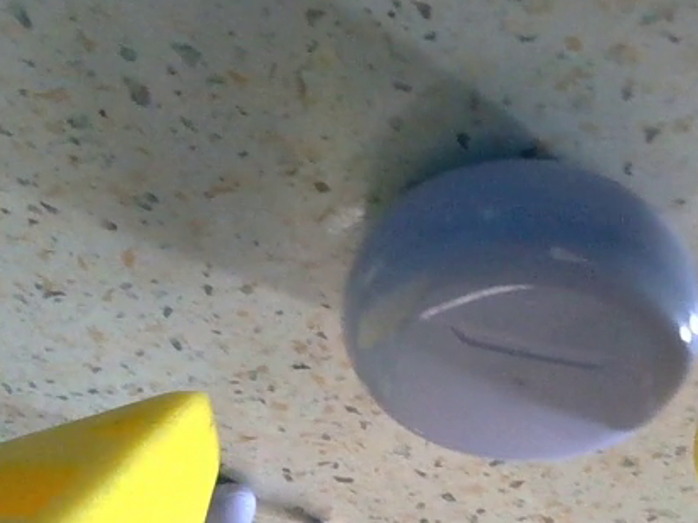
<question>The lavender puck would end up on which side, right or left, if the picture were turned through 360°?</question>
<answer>Right.</answer>
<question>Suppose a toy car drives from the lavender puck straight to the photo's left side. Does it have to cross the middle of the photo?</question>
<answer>Yes.</answer>
